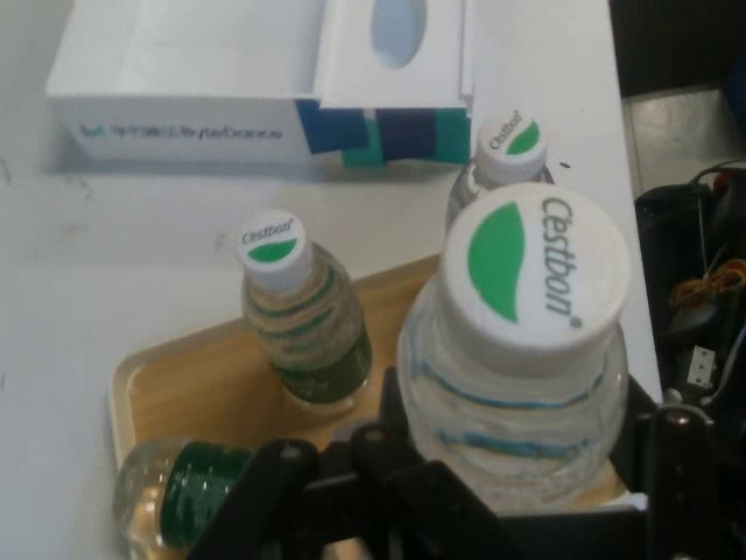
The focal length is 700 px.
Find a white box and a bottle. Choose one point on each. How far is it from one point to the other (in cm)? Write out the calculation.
White box: pixel (195, 81), depth ≈ 59.3 cm
Bottle: pixel (301, 306), depth ≈ 32.6 cm
Offset in the image plane ≈ 21.3 cm
Depth offset = 59.3 − 32.6 = 26.7 cm
Distance = √(offset in the image plane² + depth offset²) = √(21.3² + 26.7²) = 34.2 cm
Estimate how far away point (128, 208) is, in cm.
54.9
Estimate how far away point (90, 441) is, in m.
0.474
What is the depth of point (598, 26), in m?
0.589
